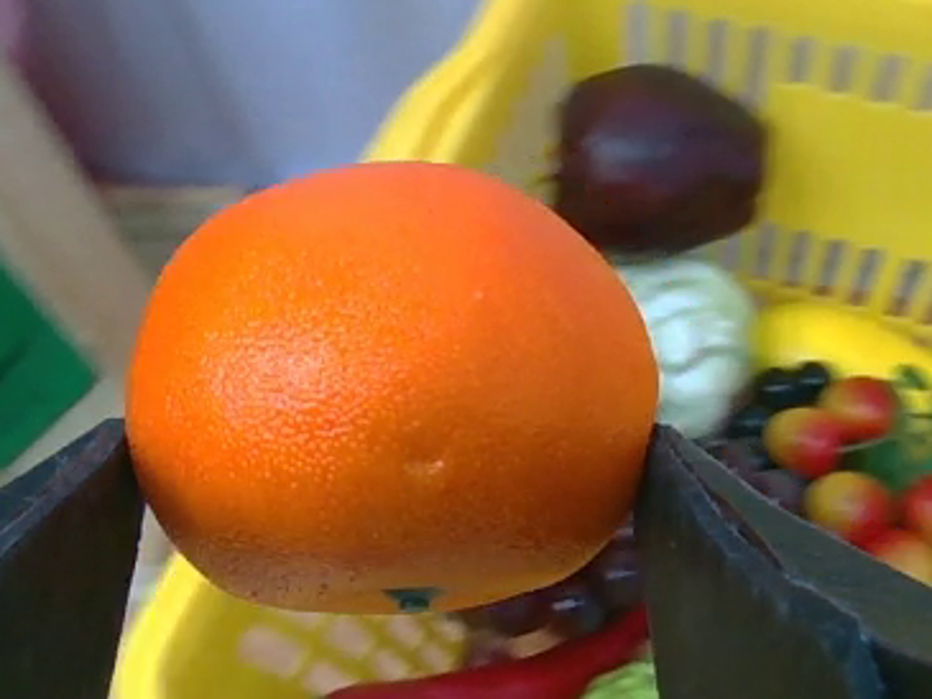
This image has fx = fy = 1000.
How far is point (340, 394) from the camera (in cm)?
11.5
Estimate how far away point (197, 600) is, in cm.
24.7
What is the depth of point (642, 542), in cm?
14.3
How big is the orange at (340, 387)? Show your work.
True span ≈ 7.0 cm
Endpoints: (128, 387), (654, 387)
Span in pixels = 654 - 128 = 526 px
